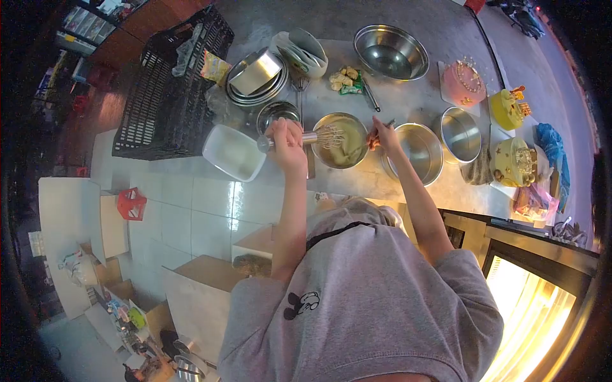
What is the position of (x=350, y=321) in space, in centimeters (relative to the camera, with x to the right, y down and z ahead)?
(4.7, 13.6, 18.0)

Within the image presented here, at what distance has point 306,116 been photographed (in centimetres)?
59.5

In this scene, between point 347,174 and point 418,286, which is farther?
point 347,174

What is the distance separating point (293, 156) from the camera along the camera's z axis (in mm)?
286

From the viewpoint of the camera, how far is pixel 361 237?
0.31 metres

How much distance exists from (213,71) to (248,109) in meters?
0.21

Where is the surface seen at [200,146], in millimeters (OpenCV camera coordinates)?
(-354, -169, 568)

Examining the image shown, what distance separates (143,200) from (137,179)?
239mm

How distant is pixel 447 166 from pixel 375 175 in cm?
28.5

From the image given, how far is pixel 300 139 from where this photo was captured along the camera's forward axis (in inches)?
11.85

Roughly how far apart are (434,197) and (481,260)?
51.6 centimetres

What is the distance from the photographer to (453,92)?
1.656 ft

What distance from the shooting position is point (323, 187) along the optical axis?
0.60 metres

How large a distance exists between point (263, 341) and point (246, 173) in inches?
21.58

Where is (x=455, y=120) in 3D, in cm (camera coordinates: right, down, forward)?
(55.3, -28.8, 53.0)

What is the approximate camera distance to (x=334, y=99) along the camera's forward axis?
0.58 m

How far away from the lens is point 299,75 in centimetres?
58.3

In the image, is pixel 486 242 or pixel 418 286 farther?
pixel 486 242

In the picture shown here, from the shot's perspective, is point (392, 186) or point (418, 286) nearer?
point (418, 286)

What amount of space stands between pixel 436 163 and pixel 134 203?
2.49 metres

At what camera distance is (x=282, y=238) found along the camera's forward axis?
0.34 meters
